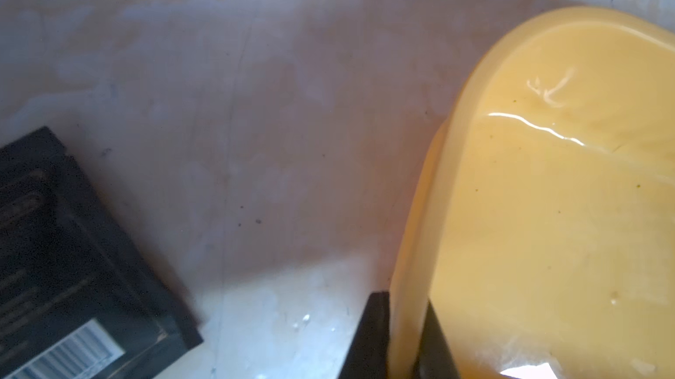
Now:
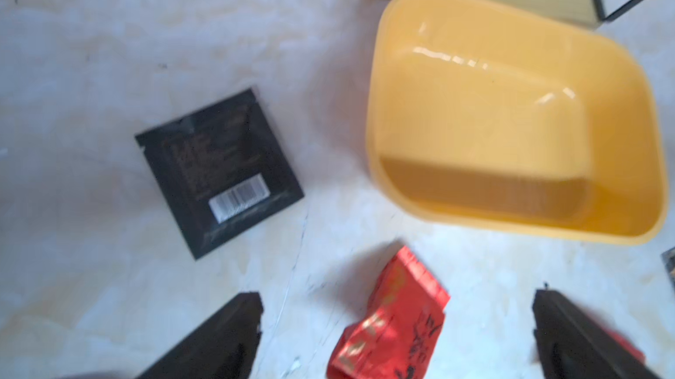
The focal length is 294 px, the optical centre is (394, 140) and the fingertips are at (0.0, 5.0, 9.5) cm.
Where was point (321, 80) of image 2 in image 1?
[225, 88]
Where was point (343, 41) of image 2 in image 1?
[269, 1]
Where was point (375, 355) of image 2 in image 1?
out of view
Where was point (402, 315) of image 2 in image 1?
out of view
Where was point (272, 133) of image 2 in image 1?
[115, 219]
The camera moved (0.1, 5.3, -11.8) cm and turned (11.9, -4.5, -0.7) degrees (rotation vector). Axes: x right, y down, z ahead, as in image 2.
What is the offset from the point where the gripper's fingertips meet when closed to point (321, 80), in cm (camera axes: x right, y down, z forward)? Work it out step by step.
Match in image 1: (225, 88)
Lens distortion: small
Corrected for the turn = (225, 88) rotated by (-11.9, 4.5, 0.7) degrees = (257, 149)
Shift in y = 149 − 80 = 69 px
Pixels from centre = 149 − 140 = 9 px
Depth = (focal length × move down − pixels from centre × move ahead) ÷ shift = (294 × 5.3 − 9 × (-11.8)) ÷ 69 = (1558.2 − (-106.2)) ÷ 69 = 1664.4 ÷ 69 = 24.1 cm
Right of the camera ≈ -6.0 cm
Down from the camera ≈ -4.7 cm
From the fingertips = (right, down, depth) − fingertips = (-6.0, -4.7, 24.1) − (0.0, 5.0, 9.5) = (-6.0, -9.7, 14.6) cm
Between the fingers? no
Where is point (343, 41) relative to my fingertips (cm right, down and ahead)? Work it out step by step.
Match in image 1: (269, 1)
Lens distortion: small
Corrected for the turn = (269, 1) rotated by (-11.9, 4.5, 0.7) degrees = (304, 71)
Shift in x = 304 − 343 = -39 px
Pixels from centre = 304 − 394 = -90 px
Depth = (focal length × move right − pixels from centre × move ahead) ÷ shift = (294 × 0.1 − (-90) × (-11.8)) ÷ (-39) = (29.4 − 1062) ÷ (-39) = -1032.6 ÷ (-39) = 26.5 cm
Right of the camera ≈ -4.6 cm
Down from the camera ≈ -8.4 cm
From the fingertips = (right, down, depth) − fingertips = (-4.6, -8.4, 26.5) − (0.0, 5.0, 9.5) = (-4.6, -13.4, 17.0) cm
Between the fingers? no
